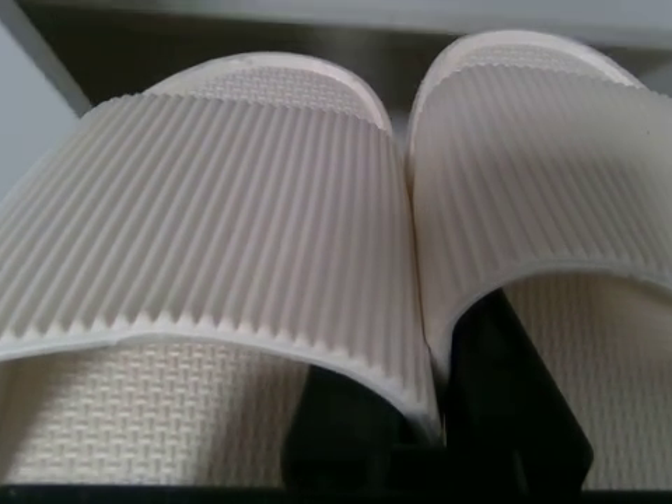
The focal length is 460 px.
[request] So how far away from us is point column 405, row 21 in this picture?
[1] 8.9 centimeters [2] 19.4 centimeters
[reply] [2] 19.4 centimeters
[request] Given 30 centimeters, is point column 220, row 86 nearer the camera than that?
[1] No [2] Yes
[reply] [2] Yes
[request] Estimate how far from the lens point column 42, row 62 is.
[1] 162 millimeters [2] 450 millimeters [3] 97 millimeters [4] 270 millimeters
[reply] [1] 162 millimeters
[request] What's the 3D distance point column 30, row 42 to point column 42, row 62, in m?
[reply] 0.007 meters.
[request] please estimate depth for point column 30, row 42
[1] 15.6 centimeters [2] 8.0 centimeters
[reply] [1] 15.6 centimeters
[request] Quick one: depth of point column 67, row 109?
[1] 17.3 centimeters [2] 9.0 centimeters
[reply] [1] 17.3 centimeters
